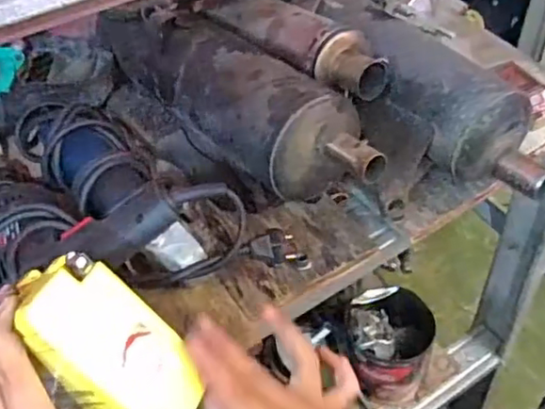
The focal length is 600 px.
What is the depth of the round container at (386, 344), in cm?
105.0
